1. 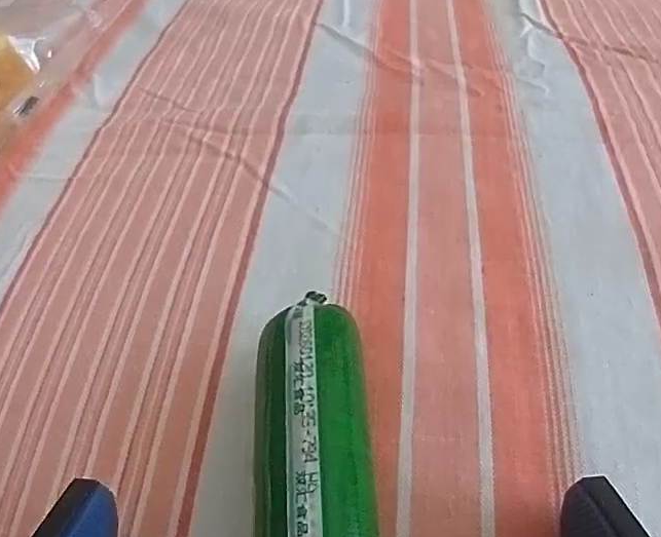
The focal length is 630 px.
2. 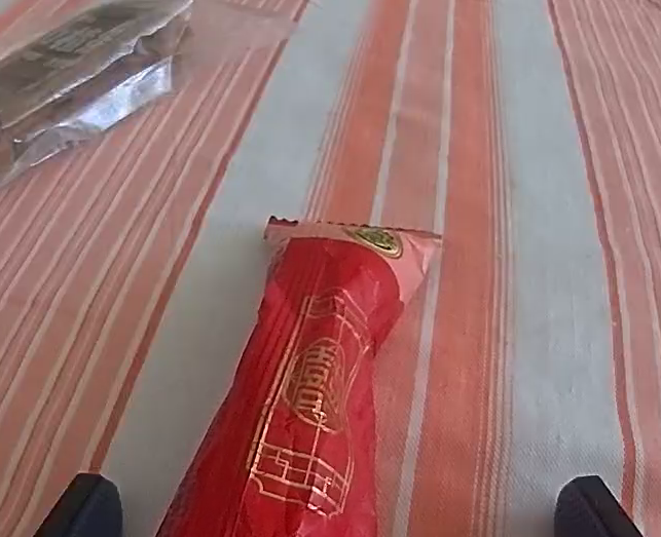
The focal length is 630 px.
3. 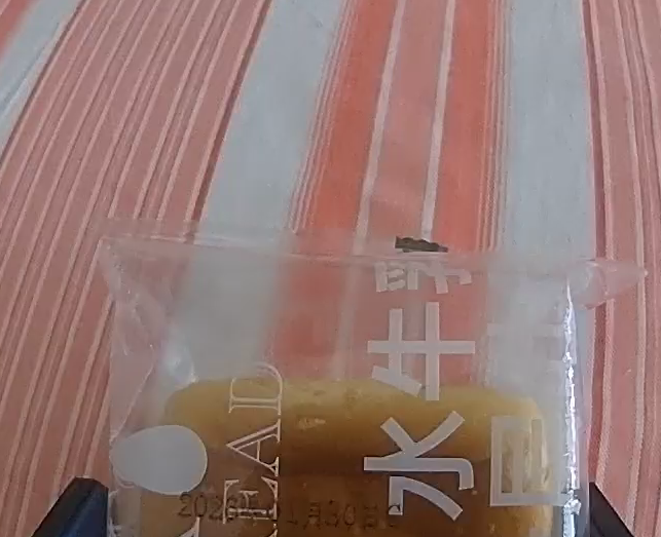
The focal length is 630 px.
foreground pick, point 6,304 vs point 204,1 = point 6,304
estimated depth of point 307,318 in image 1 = 13.2 centimeters
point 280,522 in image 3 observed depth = 9.5 centimeters
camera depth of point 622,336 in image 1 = 14.1 centimeters
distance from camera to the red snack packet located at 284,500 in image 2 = 8.7 centimeters
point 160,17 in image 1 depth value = 32.6 centimeters
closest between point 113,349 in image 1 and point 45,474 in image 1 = point 45,474 in image 1
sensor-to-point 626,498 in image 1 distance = 11.4 centimeters
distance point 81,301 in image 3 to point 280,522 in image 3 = 9.6 centimeters
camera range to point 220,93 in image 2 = 21.5 centimeters
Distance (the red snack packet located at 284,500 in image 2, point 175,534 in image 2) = 1.7 centimeters
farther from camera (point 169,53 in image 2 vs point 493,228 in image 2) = point 169,53 in image 2
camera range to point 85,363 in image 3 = 15.5 centimeters
